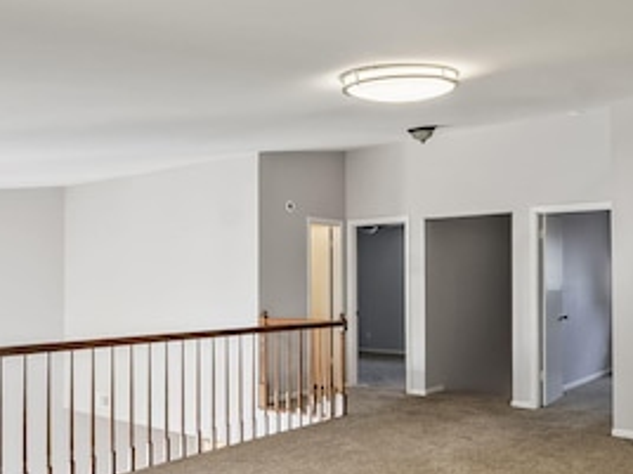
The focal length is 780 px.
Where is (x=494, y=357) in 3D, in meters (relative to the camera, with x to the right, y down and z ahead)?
(1.98, 1.36, 8.72)

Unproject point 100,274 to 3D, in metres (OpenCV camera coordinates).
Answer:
(-2.62, 0.47, 9.27)

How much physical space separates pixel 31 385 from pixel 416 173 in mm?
5113

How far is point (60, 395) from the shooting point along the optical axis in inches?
369

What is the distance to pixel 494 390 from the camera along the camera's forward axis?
825cm

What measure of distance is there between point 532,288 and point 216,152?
10.6ft

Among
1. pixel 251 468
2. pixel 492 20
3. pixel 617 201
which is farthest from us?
pixel 617 201

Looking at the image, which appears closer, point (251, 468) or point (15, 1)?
point (15, 1)

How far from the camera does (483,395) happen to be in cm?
777

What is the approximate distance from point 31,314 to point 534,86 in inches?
269

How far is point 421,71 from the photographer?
4.28m

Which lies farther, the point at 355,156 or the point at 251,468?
the point at 355,156

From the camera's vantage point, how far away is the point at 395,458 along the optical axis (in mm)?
5202

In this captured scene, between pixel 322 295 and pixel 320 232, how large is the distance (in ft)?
2.40

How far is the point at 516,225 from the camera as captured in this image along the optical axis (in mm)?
7211

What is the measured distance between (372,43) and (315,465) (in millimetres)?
2721

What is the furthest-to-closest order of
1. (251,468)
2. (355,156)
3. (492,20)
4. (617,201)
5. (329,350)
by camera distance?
1. (355,156)
2. (329,350)
3. (617,201)
4. (251,468)
5. (492,20)

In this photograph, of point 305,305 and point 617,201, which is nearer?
point 617,201

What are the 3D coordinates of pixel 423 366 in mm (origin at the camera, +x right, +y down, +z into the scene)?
(1073, 1320, 7832)

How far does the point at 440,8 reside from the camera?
11.0 ft

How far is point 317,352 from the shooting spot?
7.48 metres

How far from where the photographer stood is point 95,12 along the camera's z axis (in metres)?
3.17

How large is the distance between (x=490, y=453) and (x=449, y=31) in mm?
3005
